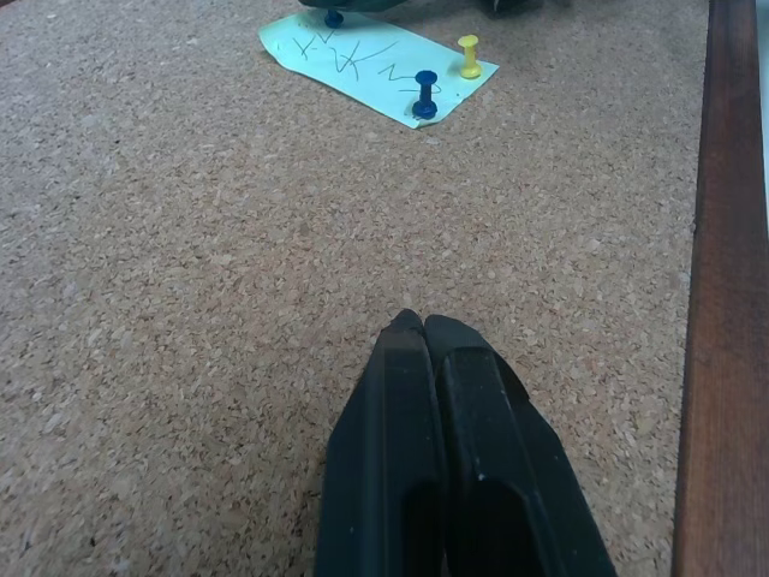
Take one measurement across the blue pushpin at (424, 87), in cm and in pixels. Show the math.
Actual span ≈ 1.4 cm
Edge pixels: (424, 70), (424, 118)
Span in the image = 118 - 70 = 48 px
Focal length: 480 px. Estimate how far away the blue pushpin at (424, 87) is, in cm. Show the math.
Distance = focal length · actual span / span in the image = 480 · 1.4 / 48 = 14.0 cm
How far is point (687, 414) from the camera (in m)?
0.097
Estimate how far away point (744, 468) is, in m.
0.091
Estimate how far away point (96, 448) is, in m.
0.089
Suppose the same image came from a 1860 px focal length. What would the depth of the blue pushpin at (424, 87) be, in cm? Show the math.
Distance = focal length · actual span / span in the image = 1860 · 1.4 / 48 = 54.2 cm
